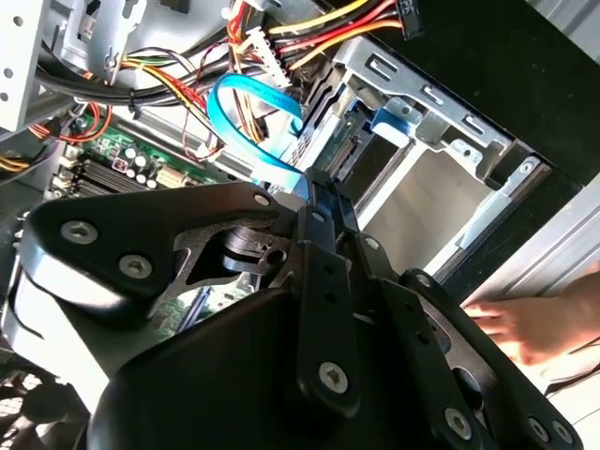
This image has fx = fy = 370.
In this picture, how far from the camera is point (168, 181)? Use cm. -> Around 31.1 centimeters.
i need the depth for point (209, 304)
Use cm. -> Around 38.9 centimeters.
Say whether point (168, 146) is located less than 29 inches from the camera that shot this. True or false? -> True.
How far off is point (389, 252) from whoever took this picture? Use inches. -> Around 10.5 inches.
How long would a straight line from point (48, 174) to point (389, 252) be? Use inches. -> Around 11.7 inches.
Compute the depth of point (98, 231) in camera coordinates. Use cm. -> Around 7.5 centimeters.
